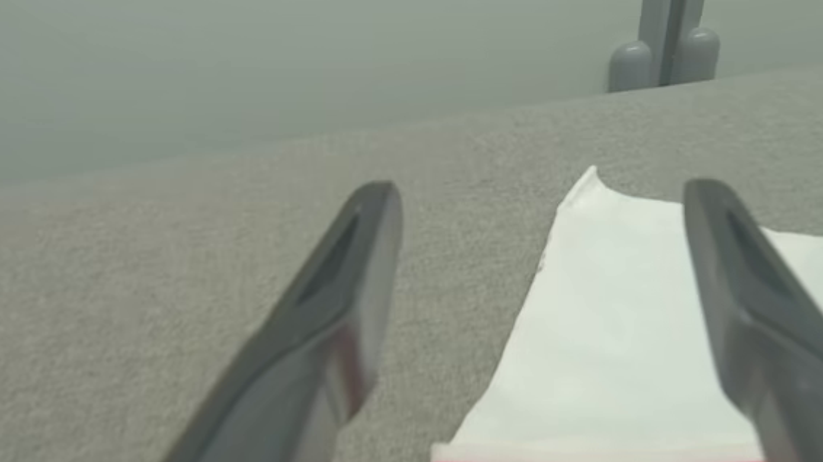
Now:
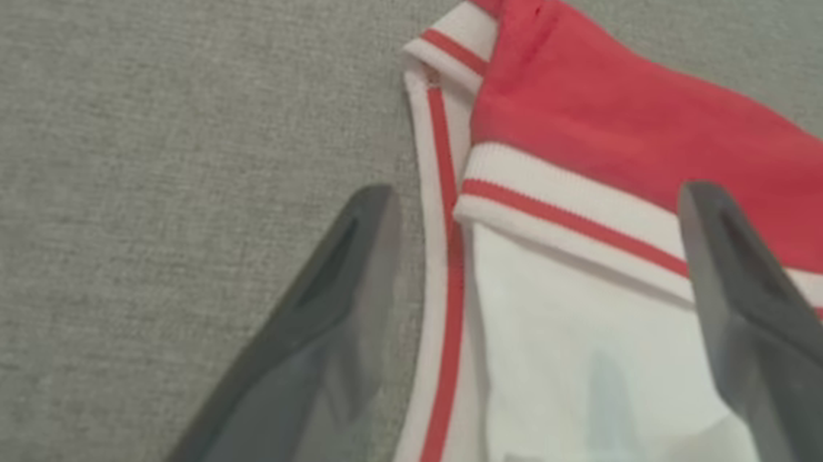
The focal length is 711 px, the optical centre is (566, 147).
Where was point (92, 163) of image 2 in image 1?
out of view
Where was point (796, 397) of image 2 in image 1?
on the gripper
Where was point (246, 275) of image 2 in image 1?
out of view
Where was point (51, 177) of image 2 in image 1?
out of view
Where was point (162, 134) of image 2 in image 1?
out of view
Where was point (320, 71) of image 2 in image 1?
out of view
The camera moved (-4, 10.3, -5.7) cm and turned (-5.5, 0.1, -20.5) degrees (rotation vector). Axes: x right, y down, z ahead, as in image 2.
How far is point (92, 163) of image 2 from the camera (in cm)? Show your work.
Same point in image 1: out of view, so can't triangulate
Estimated depth ≈ 14.2 cm
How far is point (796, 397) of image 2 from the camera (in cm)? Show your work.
Same point in image 1: it moves with the camera, so can't triangulate
Estimated depth ≈ 7.2 cm
